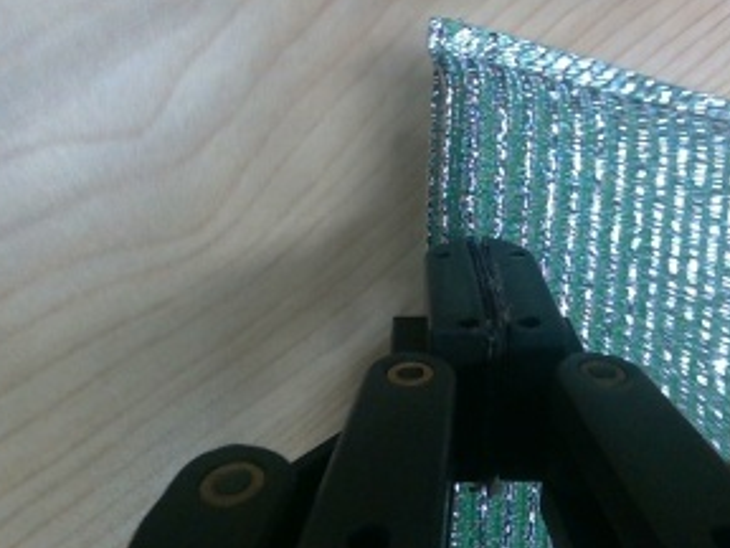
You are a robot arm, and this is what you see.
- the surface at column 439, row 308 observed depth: 0.086 m
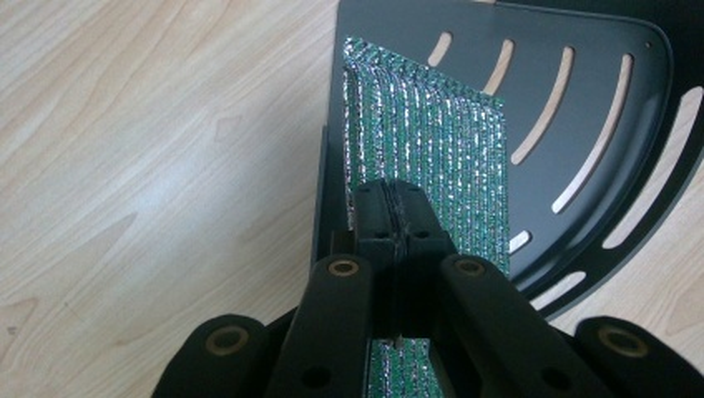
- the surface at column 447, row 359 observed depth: 0.073 m
